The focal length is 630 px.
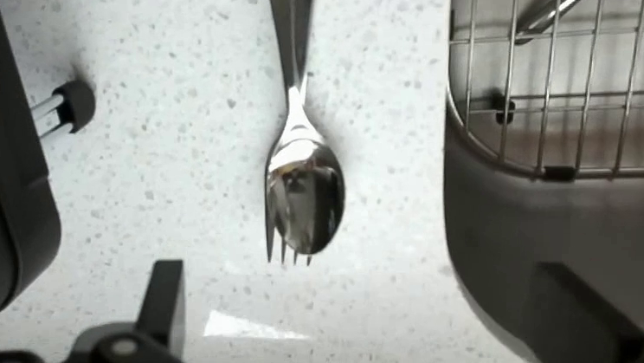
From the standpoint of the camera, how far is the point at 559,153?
1.672 feet

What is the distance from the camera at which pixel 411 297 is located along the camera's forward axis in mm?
303

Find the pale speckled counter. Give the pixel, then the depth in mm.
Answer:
(161,118), 274 mm

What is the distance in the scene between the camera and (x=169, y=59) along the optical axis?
264 mm

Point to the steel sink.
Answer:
(550, 247)

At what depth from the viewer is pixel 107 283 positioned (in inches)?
12.29

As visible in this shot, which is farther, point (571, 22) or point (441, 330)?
point (571, 22)

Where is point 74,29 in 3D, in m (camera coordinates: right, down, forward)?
(-0.104, -0.064, 0.261)

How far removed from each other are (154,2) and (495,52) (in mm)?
303

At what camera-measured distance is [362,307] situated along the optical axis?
1.007 ft

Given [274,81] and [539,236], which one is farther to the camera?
[539,236]

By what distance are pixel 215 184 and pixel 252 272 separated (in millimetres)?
49

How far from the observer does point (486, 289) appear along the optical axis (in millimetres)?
333

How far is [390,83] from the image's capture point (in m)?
0.26

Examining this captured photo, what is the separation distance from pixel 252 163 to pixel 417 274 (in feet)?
0.30

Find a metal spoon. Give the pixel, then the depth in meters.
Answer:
(309, 199), 0.259 meters

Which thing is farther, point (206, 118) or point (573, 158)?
point (573, 158)

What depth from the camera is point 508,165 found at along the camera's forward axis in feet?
1.67

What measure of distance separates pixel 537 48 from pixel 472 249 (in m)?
0.19

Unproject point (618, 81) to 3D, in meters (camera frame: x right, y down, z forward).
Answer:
(0.208, -0.070, 0.490)
